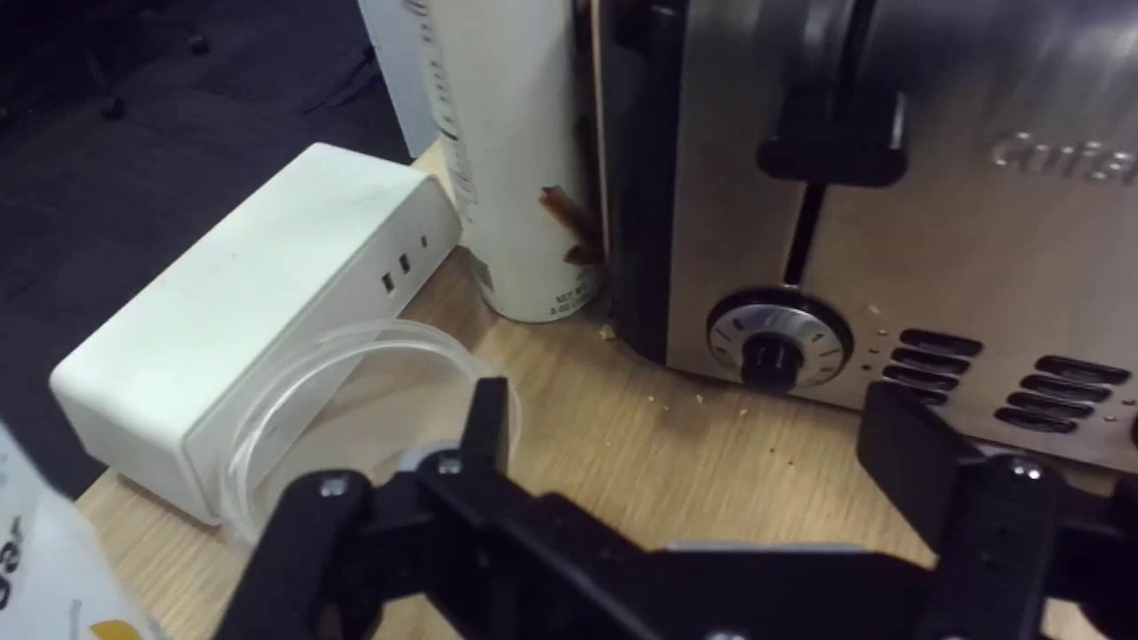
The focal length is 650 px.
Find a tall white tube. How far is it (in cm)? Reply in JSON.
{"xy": [524, 134], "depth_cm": 23.7}
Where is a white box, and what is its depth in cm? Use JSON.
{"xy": [248, 266], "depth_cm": 28.0}
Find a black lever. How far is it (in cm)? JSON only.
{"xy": [834, 139], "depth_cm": 15.5}
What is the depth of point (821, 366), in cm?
23.8
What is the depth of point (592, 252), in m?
0.299
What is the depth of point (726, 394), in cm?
28.6
